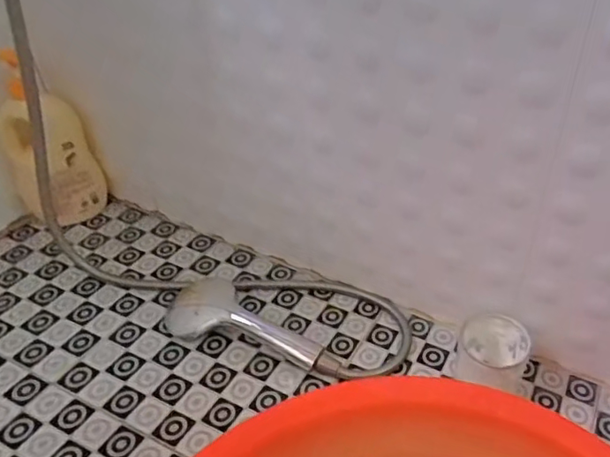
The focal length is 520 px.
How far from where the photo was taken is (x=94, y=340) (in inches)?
28.01

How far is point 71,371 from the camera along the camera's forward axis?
67.9 centimetres

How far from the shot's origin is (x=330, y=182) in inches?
24.83

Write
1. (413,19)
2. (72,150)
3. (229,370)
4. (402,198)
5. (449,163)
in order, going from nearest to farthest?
1. (413,19)
2. (449,163)
3. (402,198)
4. (229,370)
5. (72,150)

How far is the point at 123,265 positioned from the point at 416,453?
0.509 m

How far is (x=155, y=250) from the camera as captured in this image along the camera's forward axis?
2.706 feet

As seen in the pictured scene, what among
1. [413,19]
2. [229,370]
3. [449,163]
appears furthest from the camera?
[229,370]

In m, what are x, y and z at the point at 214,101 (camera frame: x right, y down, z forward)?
(-0.101, -0.150, 0.643)

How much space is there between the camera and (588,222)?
47.6cm

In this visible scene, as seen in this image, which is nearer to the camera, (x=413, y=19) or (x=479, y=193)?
(x=413, y=19)

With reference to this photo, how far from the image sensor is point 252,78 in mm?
595

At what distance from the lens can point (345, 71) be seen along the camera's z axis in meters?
0.527

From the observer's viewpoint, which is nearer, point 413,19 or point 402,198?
point 413,19

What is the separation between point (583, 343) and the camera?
554 millimetres

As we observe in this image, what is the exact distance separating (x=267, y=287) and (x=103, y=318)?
209 millimetres

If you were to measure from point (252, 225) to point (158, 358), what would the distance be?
21.0 centimetres

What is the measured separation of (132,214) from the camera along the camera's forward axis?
885 millimetres

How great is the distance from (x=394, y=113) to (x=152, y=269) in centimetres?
44.8

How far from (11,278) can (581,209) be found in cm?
74.6

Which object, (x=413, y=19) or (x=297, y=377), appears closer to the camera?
(x=413, y=19)

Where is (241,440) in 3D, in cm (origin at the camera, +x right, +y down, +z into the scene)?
(-4.8, 17.4, 44.9)

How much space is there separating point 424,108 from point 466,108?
0.144 ft

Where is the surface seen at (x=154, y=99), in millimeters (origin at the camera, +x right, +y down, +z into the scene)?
(-182, -163, 697)
